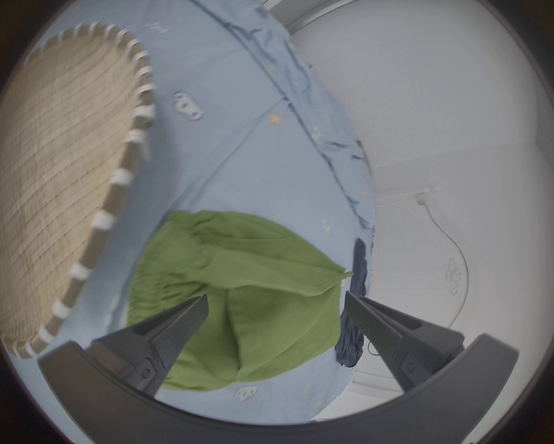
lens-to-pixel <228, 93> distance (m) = 0.20
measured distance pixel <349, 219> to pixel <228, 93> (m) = 0.59
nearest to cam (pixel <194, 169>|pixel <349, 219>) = pixel <194, 169>
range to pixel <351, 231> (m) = 0.60
